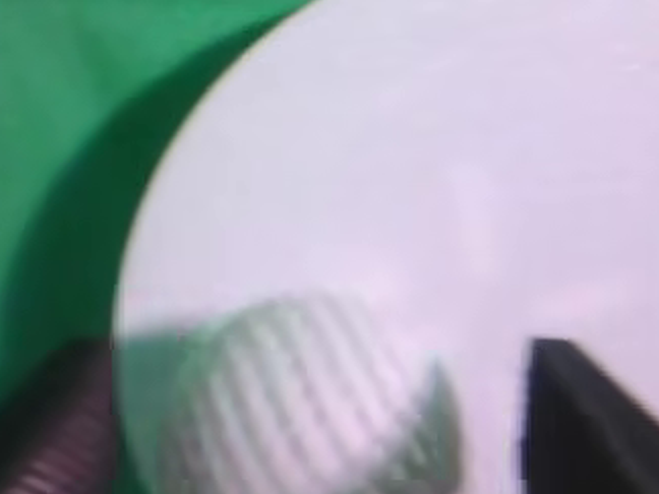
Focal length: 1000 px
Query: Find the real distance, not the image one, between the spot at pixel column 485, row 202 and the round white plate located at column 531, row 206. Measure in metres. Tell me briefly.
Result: The distance is about 0.008 meters.
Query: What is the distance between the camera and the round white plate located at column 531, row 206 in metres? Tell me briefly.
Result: I'd estimate 0.166 meters.
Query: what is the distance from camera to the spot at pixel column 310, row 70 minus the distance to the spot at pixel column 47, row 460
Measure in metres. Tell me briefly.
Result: Estimated 0.065 meters.
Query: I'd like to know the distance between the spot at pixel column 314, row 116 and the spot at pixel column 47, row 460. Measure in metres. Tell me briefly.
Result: That's roughly 0.081 meters.
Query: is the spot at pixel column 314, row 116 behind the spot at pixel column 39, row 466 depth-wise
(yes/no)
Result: Yes
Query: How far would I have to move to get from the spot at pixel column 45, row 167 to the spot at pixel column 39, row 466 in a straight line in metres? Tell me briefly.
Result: Close to 0.090 meters.
